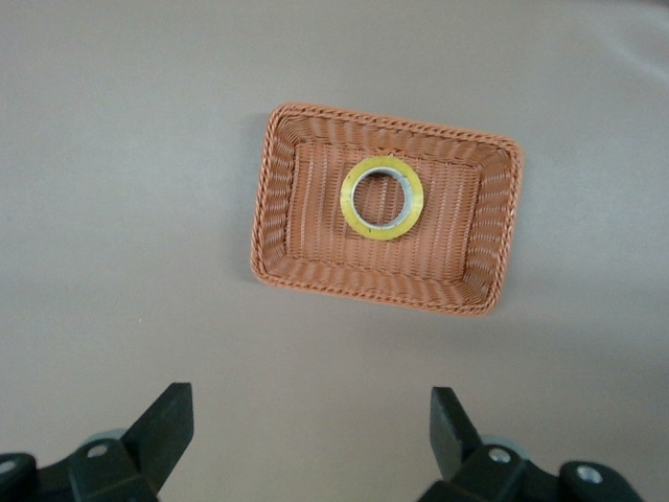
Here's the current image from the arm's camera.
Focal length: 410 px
The spot at (636, 429) is how far from the camera? I need it in m.

The depth of the spot at (636, 429) is 0.636 metres.

How far apart, point to point, are the spot at (425, 258) and the tape seen at (381, 198)? I need it in m.

The direct distance between the spot at (425, 258) and the tape seen at (381, 198) works out to 0.114 metres.

Compute the depth of the brown basket seen at (279, 225) in camera coordinates. I need it in m.

In this image, the depth of the brown basket seen at (279, 225) is roughly 0.594 metres.

Along the viewing direction, how far away is the tape seen at (381, 198)? I need it in m.

Judging by eye, the tape seen at (381, 198) is 0.602 metres from the camera.

Estimate how far from the lens the spot at (97, 188) is. I need it in m.

The camera is separated from the spot at (97, 188) by 0.600 metres.

What depth does the camera see the spot at (415, 362) at? I need it in m.

The spot at (415, 362) appears at a camera distance of 0.626 metres.

